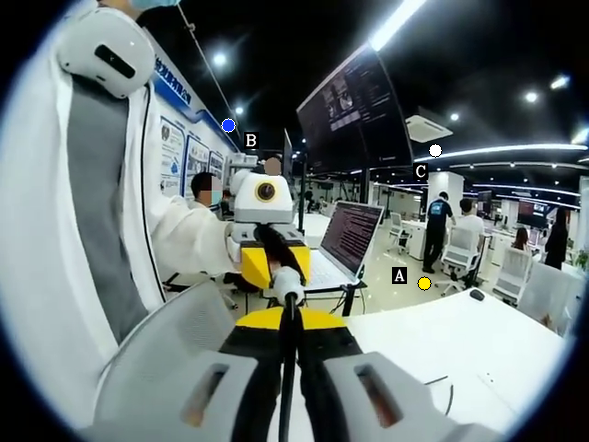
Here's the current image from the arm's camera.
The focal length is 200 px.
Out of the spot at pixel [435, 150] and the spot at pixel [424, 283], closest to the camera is the spot at pixel [424, 283].
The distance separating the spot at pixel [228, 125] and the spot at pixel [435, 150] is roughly 4.6 m.
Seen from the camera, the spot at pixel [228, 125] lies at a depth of 3.4 m.
